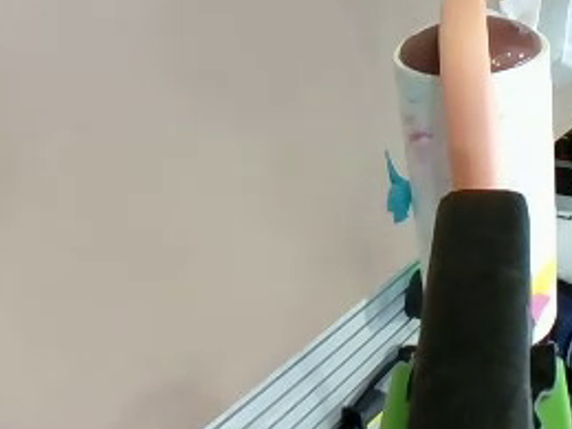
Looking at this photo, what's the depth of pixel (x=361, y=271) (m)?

0.731 metres.

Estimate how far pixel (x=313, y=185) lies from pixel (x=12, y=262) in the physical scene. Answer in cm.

28.6 centimetres.

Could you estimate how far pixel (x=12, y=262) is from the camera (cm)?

40.8 centimetres.

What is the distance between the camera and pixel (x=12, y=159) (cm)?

39.4 centimetres.

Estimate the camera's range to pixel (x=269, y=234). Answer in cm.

59.6 centimetres.

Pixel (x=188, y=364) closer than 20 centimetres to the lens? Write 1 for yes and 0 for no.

0

